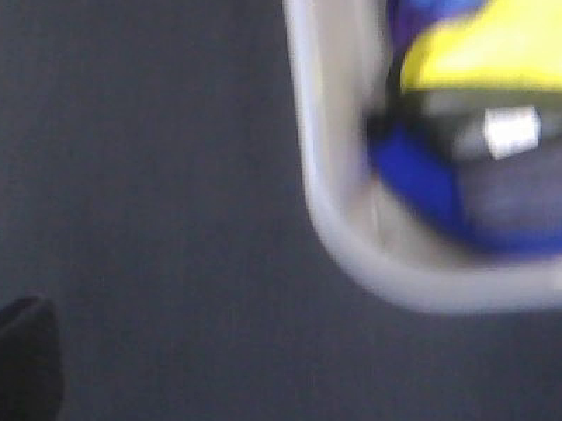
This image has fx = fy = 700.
If I'm looking through this camera, how far away is pixel (146, 98)?
=> Approximately 0.464 m
Is pixel (559, 239) more than 0.27 m from where the picture was taken?
=> Yes
Is pixel (97, 69) farther from the camera than pixel (458, 141)?
=> Yes
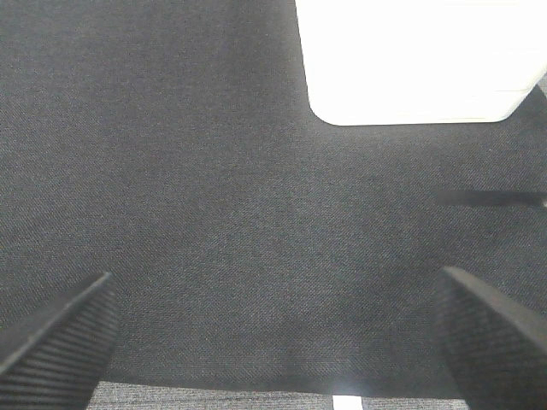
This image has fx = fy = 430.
If I'm looking through this camera, how far away is pixel (115, 271)?
=> Approximately 0.321 m
Is pixel (105, 252) more than 0.1 m from where the picture was taken?
=> Yes
Is pixel (212, 296) farther from the camera than pixel (538, 117)?
=> No
